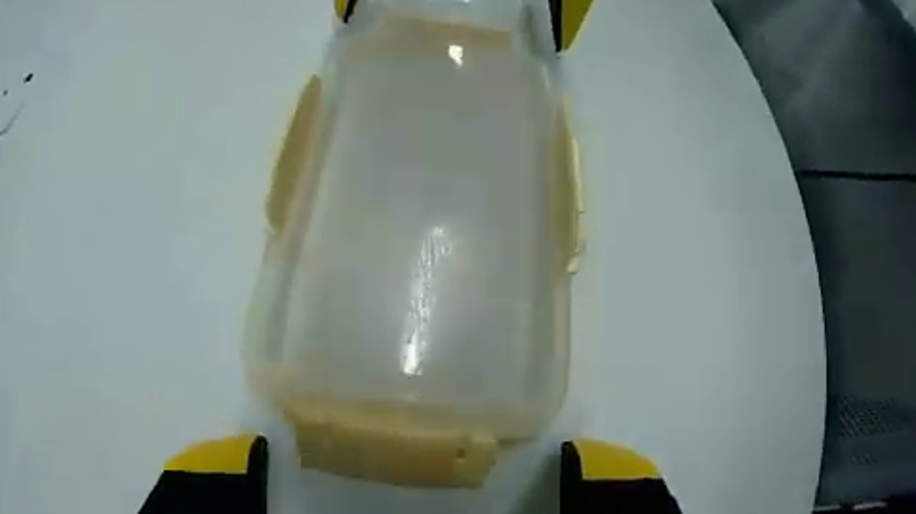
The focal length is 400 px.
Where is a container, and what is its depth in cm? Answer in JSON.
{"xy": [408, 332], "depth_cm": 13.6}
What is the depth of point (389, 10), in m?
0.198
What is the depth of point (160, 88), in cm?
17.6
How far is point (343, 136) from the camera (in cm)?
16.4
